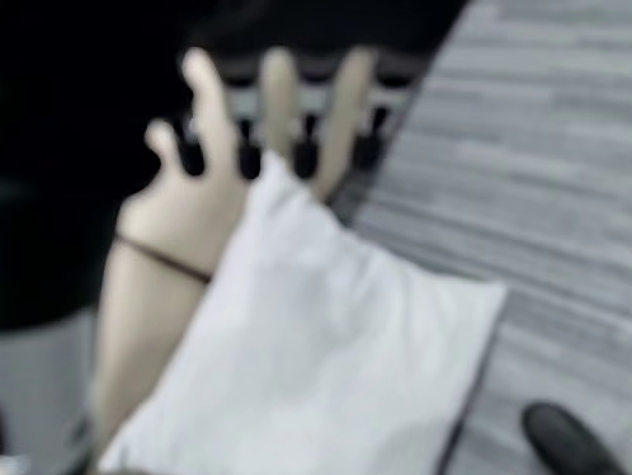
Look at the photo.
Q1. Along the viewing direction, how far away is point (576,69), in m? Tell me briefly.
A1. About 0.736 m from the camera.

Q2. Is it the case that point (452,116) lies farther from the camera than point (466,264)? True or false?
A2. true

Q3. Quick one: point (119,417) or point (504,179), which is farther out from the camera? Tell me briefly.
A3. My answer is point (504,179).

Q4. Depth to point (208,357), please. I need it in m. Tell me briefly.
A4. 0.483 m, roughly.

